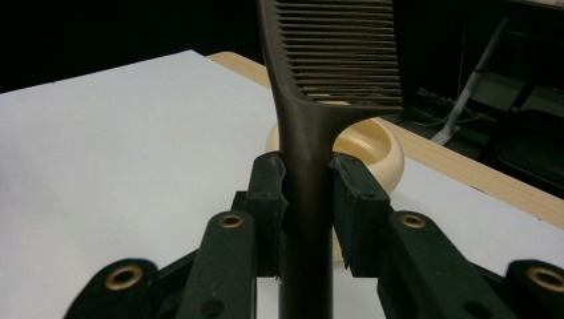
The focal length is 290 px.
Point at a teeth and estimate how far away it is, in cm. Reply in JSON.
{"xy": [335, 31], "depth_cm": 8.8}
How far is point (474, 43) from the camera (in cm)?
141.7
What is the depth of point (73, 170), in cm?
30.0
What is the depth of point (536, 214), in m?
0.324
